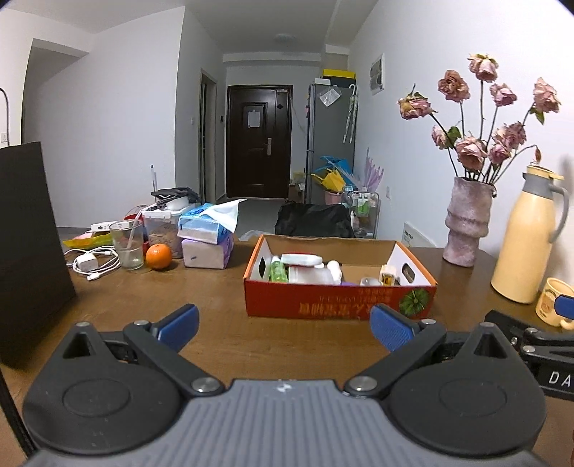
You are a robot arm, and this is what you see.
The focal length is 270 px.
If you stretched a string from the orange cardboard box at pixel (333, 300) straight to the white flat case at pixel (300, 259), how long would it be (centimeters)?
Around 12.6 centimeters.

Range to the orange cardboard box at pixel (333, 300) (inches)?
Around 16.5 inches.

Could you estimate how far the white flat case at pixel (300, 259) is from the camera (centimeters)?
Around 51.9 centimeters.

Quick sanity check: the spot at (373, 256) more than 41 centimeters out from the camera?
Yep.

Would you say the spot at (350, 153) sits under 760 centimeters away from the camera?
Yep.

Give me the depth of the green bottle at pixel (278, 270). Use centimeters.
Around 53.7 centimeters.

